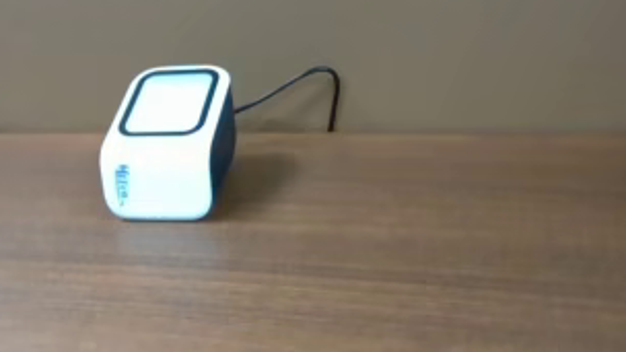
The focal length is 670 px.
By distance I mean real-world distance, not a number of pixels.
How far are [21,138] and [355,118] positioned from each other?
351mm

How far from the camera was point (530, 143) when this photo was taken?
590 millimetres

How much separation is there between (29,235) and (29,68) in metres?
0.240

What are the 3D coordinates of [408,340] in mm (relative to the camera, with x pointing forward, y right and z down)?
(378, 53, 92)

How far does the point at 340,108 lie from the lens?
0.639 m

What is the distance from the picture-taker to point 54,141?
684mm

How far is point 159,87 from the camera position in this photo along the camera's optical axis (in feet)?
1.804

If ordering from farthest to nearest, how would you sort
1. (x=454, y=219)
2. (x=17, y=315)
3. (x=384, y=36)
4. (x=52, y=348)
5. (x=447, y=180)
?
(x=384, y=36) > (x=447, y=180) > (x=454, y=219) > (x=17, y=315) > (x=52, y=348)

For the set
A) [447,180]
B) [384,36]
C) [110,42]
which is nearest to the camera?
[447,180]

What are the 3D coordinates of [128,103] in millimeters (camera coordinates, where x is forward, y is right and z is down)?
(539, -151, -59)

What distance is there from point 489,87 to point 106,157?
0.336m

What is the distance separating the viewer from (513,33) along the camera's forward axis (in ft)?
1.888

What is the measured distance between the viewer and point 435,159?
1.891 feet

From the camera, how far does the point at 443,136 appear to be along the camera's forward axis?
2.012 feet

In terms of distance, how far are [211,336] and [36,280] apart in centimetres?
14.9

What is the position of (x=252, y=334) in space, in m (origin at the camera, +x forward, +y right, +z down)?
(0.393, -0.036, 0.093)

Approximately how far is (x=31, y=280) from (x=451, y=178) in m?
0.327

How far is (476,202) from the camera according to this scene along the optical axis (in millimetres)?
508

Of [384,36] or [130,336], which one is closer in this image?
[130,336]

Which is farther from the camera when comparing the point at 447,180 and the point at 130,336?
the point at 447,180

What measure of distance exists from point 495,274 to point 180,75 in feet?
0.989

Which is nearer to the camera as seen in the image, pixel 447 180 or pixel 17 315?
pixel 17 315

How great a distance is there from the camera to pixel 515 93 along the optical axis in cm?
60.0
